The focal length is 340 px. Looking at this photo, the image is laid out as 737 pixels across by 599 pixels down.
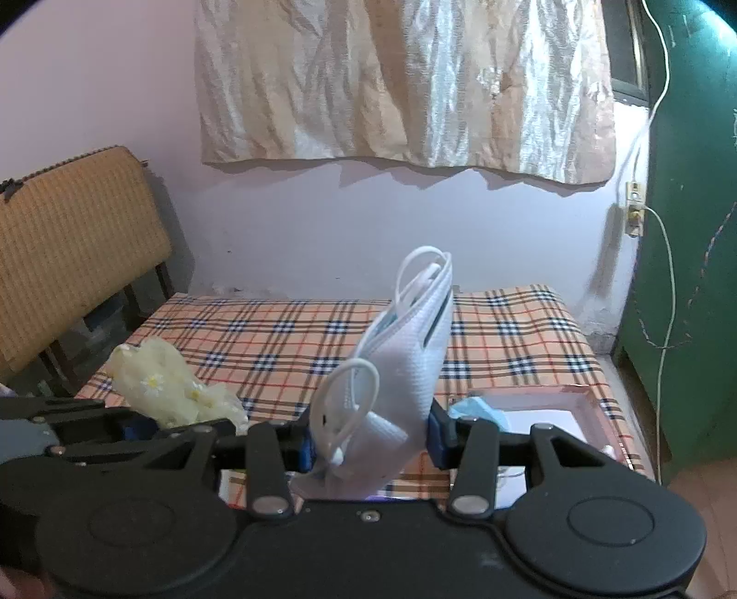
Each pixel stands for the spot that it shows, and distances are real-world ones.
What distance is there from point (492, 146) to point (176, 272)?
1.296 meters

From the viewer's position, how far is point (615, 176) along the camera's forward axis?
79.1 cm

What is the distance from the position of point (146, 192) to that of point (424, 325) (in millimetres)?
1190

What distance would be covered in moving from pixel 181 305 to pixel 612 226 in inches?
49.71

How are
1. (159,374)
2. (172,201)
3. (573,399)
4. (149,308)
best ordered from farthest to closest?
(149,308) > (172,201) > (573,399) > (159,374)

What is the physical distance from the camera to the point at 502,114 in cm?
78.1

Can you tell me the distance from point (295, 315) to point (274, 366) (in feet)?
0.484

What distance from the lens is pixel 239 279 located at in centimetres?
125.6

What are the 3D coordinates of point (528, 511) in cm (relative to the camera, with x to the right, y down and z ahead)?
(2.9, 3.4, 5.1)

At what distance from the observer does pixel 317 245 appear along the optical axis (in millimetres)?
1124

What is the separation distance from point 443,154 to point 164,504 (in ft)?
3.247

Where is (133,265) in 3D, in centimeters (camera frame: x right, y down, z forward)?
(-76.0, -18.5, 89.7)

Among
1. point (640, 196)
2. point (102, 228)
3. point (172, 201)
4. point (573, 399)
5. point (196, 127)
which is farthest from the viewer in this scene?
point (172, 201)

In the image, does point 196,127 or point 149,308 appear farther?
point 149,308

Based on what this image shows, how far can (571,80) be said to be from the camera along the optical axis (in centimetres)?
65.3

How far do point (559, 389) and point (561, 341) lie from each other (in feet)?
0.462

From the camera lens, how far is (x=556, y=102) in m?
0.714

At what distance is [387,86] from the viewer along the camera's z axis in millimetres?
794

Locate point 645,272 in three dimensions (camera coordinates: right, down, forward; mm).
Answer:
(876, -160, 824)

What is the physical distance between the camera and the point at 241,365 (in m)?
0.532

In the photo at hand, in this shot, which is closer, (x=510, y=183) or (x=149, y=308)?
(x=510, y=183)

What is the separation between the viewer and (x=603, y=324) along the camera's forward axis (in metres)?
1.058

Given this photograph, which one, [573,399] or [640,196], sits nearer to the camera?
[573,399]
